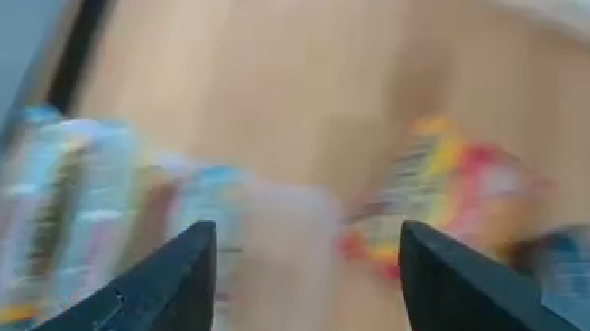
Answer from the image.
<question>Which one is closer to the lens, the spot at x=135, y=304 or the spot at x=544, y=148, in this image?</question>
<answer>the spot at x=135, y=304</answer>
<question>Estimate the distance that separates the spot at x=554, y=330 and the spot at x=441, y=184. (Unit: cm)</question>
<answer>roughly 33.2 cm</answer>
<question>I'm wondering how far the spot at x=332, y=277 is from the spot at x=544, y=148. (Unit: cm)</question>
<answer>roughly 20.4 cm</answer>
